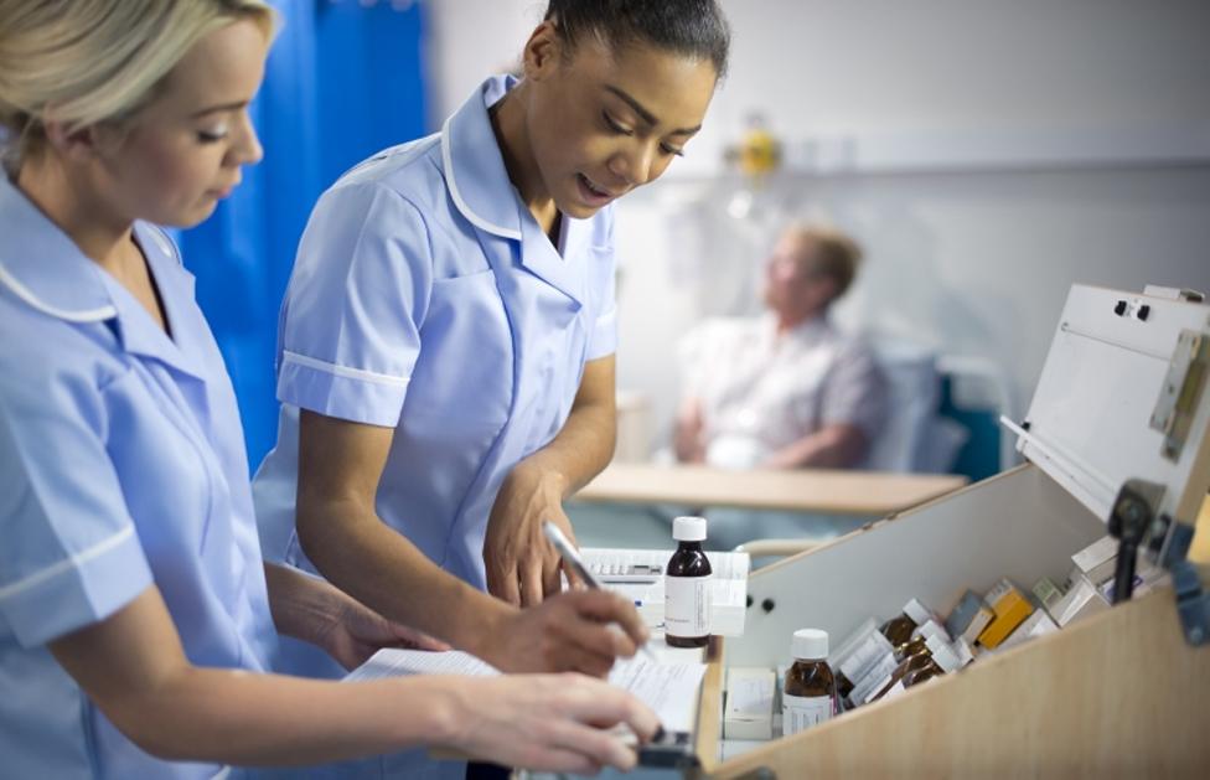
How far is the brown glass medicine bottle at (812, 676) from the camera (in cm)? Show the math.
Edge pixels: (807, 628), (807, 729)
Physical span ≈ 12.2 cm
Span in pixels = 729 − 628 = 101 px
Focal length ≈ 1220 px
Depth = focal length × physical span ÷ span in pixels = 1220 × 12.2 ÷ 101 = 147.4 cm
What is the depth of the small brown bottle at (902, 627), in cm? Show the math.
Edge pixels: (888, 641), (925, 607)
Physical span ≈ 7.2 cm
Span in pixels = √((925 − 888)² + (641 − 607)²) = 50 px
Depth = focal length × physical span ÷ span in pixels = 1220 × 7.2 ÷ 50 = 175.7 cm
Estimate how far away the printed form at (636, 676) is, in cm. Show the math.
Edge pixels: (378, 651), (698, 701)
Physical span ≈ 34.1 cm
Span in pixels = √((698 − 378)² + (701 − 651)²) = 324 px
Depth = focal length × physical span ÷ span in pixels = 1220 × 34.1 ÷ 324 = 128.4 cm
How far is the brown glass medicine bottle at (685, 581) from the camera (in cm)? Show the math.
Edge pixels: (688, 516), (687, 647)
Physical span ≈ 15.5 cm
Span in pixels = √((688 − 687)² + (647 − 516)²) = 131 px
Depth = focal length × physical span ÷ span in pixels = 1220 × 15.5 ÷ 131 = 144.4 cm
